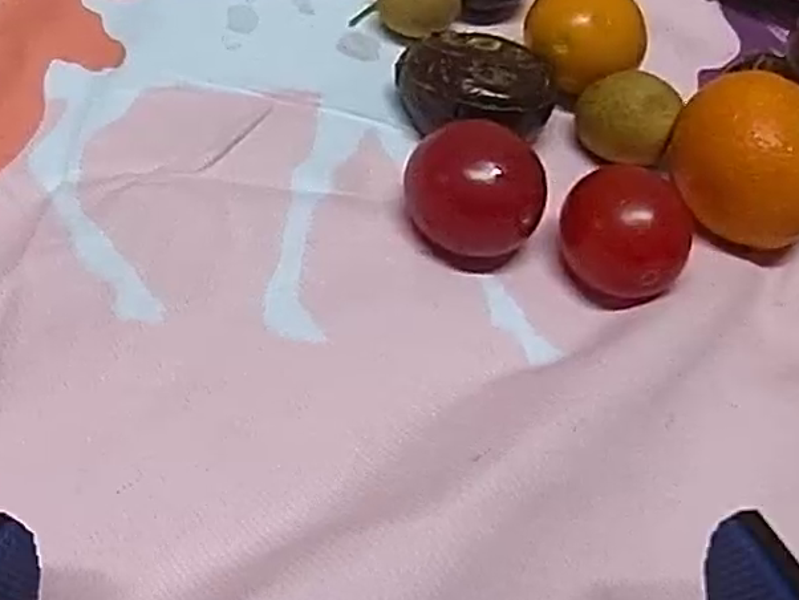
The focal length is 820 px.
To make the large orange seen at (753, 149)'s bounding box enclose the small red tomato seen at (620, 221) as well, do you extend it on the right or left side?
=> left
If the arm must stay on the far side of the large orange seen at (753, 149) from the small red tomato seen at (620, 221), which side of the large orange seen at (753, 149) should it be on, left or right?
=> right
